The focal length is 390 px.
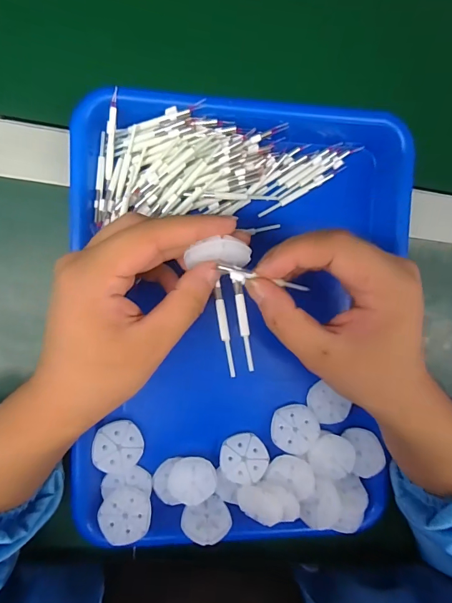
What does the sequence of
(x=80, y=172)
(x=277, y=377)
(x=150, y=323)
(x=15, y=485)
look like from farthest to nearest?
1. (x=277, y=377)
2. (x=80, y=172)
3. (x=15, y=485)
4. (x=150, y=323)

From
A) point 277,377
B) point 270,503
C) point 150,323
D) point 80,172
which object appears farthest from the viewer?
point 277,377

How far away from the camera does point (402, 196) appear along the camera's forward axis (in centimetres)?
30.2

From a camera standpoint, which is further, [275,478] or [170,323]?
[275,478]

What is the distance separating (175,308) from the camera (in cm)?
21.8

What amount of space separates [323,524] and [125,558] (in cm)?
16.5

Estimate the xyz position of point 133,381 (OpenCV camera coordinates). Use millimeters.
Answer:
(-53, 46, 223)

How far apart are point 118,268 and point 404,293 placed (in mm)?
153

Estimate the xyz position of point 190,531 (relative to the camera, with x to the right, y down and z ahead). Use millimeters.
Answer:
(-27, 174, 297)

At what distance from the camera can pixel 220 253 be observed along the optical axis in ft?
0.721

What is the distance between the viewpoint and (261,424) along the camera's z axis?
1.108 ft

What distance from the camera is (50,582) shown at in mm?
287

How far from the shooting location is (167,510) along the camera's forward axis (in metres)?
0.311

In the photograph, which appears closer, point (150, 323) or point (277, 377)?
point (150, 323)

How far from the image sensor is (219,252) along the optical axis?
8.65 inches

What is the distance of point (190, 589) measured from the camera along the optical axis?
11.74 inches

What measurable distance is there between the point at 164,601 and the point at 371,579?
0.558ft

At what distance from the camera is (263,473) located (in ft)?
1.024

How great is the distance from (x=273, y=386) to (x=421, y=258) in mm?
167

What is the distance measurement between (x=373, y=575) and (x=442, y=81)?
2.995 feet

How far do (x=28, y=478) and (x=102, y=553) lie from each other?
4.95 inches

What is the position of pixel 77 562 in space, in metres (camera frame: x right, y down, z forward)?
(-0.119, 0.209, 0.314)

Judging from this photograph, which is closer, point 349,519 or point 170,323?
point 170,323
